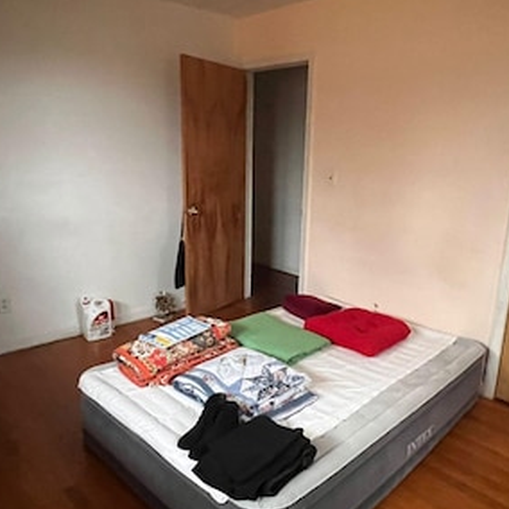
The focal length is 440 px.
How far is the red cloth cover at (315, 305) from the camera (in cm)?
288.0
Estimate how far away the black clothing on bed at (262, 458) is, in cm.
138.3
